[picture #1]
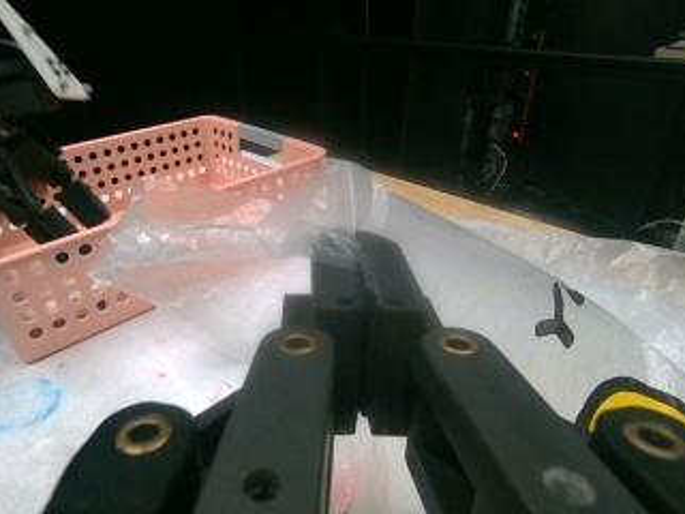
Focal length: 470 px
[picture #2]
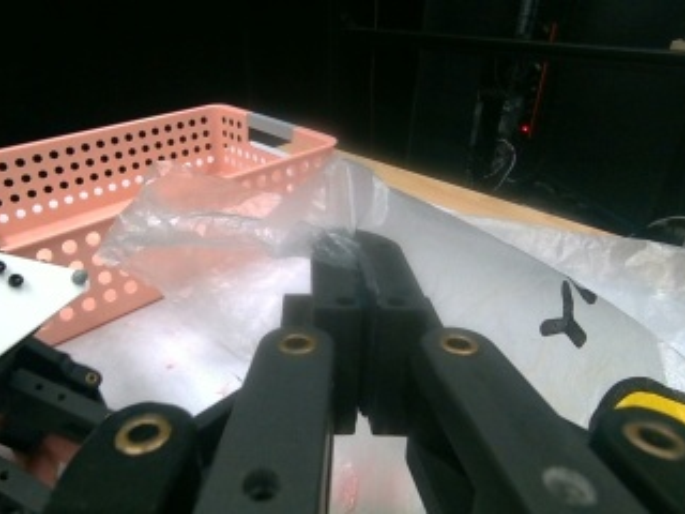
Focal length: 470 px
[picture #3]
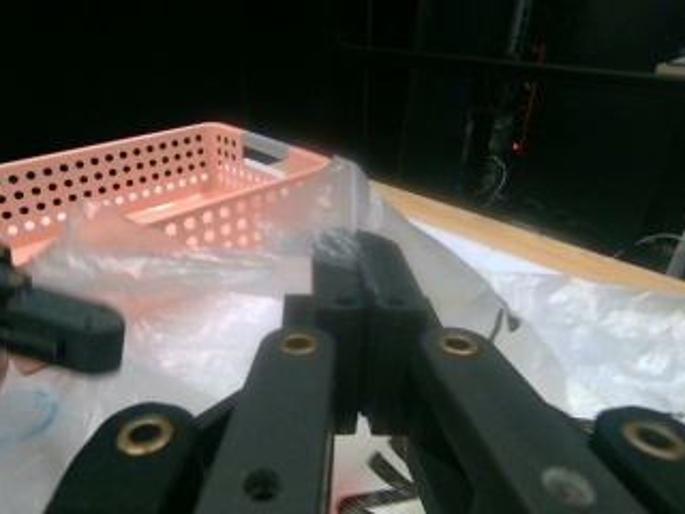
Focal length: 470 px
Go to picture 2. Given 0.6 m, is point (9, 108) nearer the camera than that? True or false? false
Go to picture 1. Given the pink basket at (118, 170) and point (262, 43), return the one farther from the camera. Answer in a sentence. The farther one is point (262, 43).
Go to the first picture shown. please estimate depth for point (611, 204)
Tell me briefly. 1.7 m from the camera.
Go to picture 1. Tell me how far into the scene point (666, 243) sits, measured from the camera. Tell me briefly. 1.5 m.
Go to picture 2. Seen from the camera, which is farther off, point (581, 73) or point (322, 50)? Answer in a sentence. I'd go with point (581, 73).
